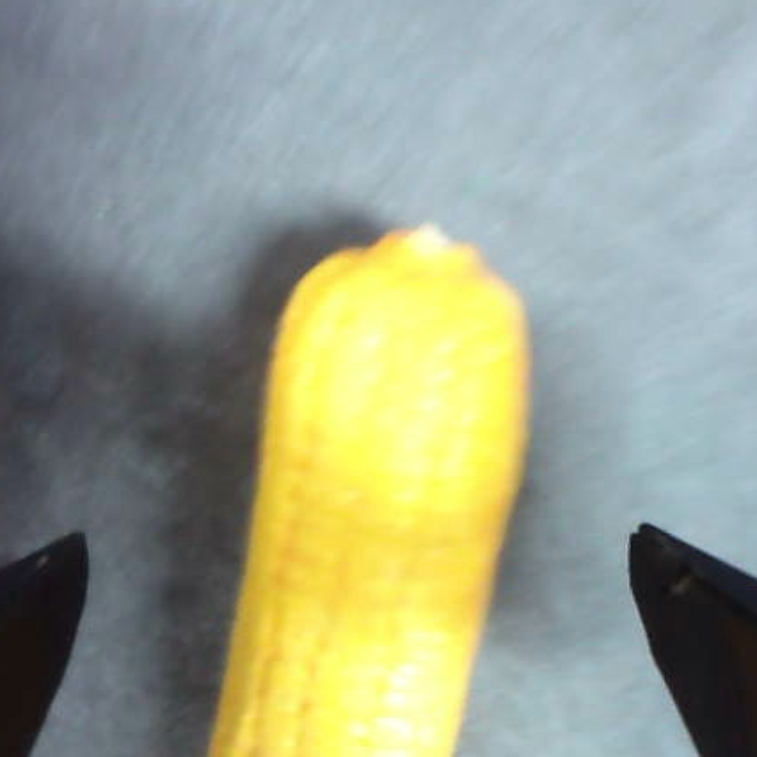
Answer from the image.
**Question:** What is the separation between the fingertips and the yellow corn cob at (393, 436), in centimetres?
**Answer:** 2.8

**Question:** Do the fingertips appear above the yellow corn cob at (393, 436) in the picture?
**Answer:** no

